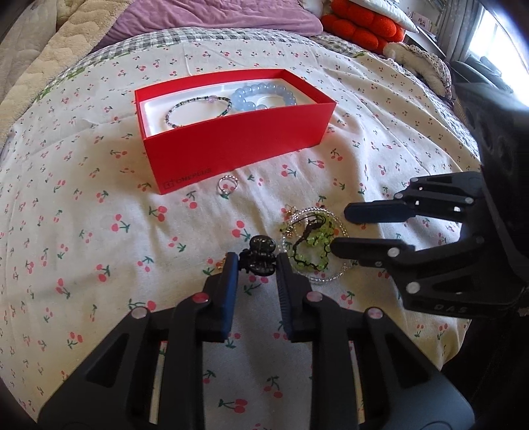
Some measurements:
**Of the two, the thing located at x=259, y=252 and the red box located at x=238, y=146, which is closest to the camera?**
The thing located at x=259, y=252

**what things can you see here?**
a red box with a white inside, some bracelets or beaded loops, a small ring-like loop, a floral cloth, and black gripper parts.

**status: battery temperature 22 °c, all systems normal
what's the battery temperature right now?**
22 °c

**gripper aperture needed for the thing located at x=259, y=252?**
22 mm

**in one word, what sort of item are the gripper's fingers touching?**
jewelry

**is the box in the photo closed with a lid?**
no, it's open

